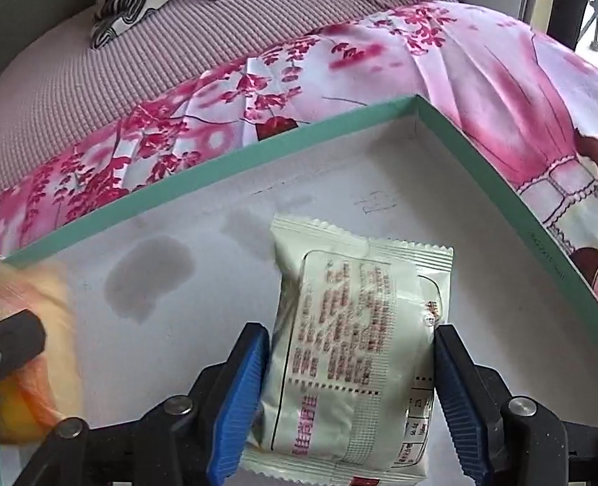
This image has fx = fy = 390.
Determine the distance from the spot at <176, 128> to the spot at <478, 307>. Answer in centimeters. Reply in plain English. Best guess: 24.0 centimeters.
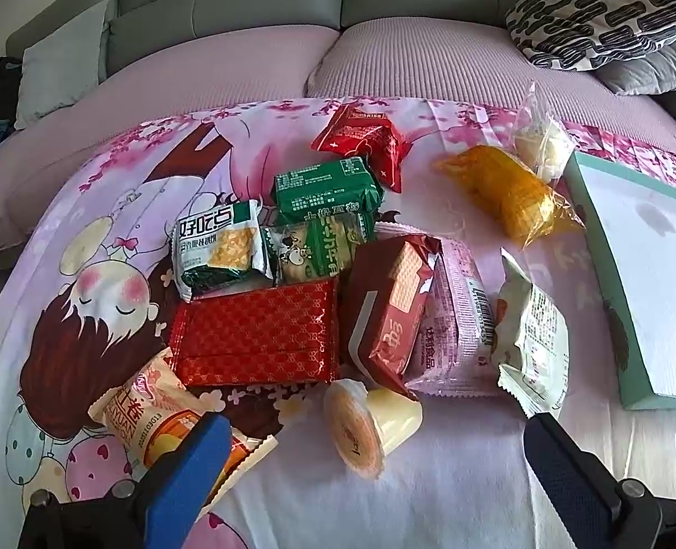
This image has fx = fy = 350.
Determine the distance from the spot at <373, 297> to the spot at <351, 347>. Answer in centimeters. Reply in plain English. Best guess: 2.6 centimeters.
